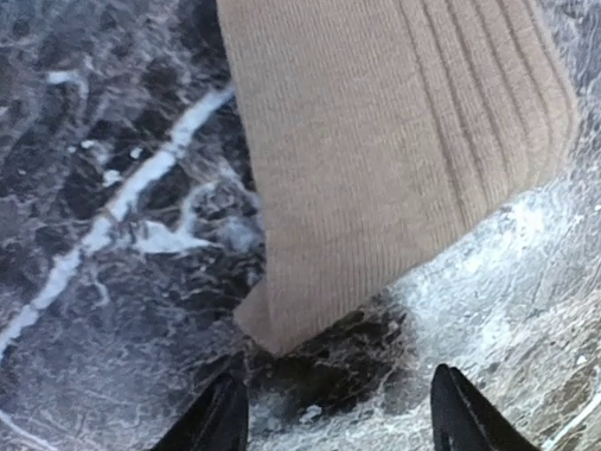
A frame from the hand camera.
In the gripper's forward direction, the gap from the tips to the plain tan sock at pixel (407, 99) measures 0.040 m.
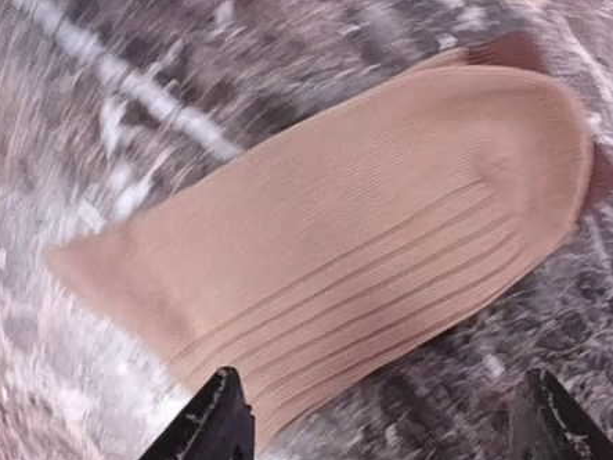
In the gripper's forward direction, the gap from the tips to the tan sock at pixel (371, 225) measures 0.067 m.
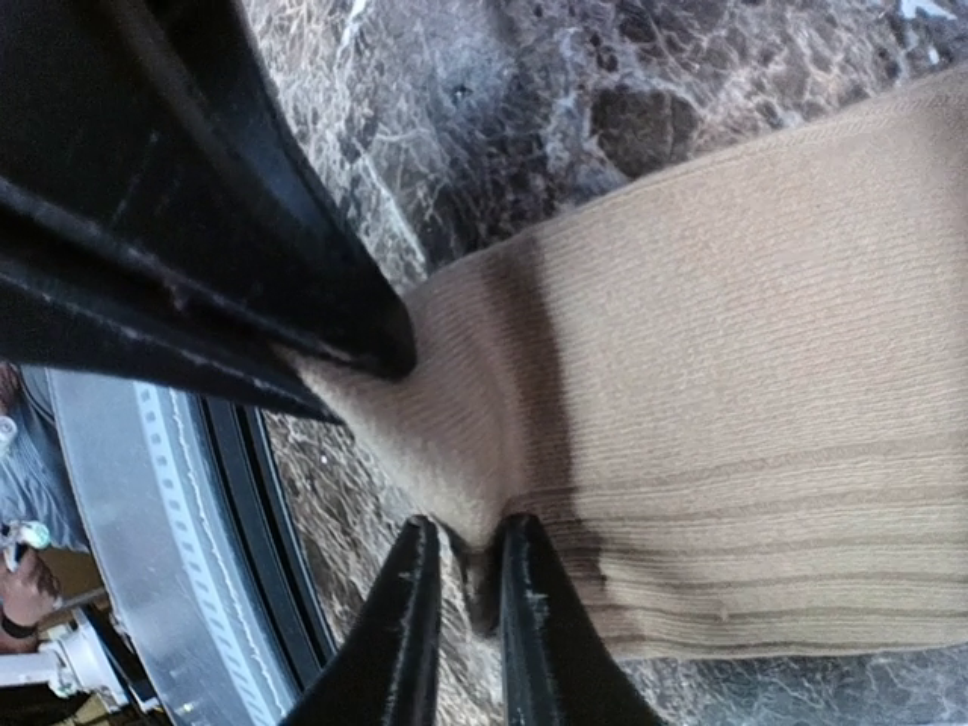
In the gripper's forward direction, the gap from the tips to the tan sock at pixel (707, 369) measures 0.010 m.
